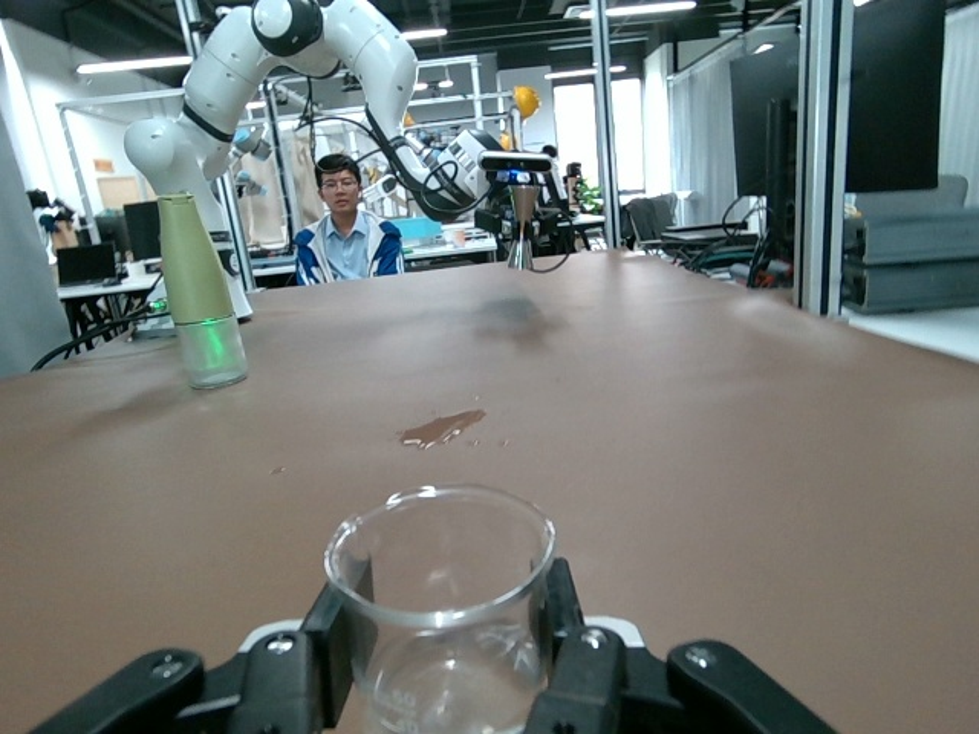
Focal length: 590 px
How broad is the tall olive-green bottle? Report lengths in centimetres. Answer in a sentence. Edge to edge, the tall olive-green bottle spans 6.9 cm.
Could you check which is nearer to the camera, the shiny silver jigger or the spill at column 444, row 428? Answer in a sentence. The nearer to the camera, of the shiny silver jigger and the spill at column 444, row 428, is the spill.
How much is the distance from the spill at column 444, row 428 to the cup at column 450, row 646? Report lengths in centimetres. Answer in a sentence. The distance from the spill at column 444, row 428 to the cup at column 450, row 646 is 39.3 cm.
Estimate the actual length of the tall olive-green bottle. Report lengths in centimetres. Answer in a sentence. The actual length of the tall olive-green bottle is close to 23.0 cm.
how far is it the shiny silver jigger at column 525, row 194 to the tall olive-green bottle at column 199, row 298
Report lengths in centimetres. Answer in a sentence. The shiny silver jigger at column 525, row 194 and the tall olive-green bottle at column 199, row 298 sit about 43.5 cm from each other.
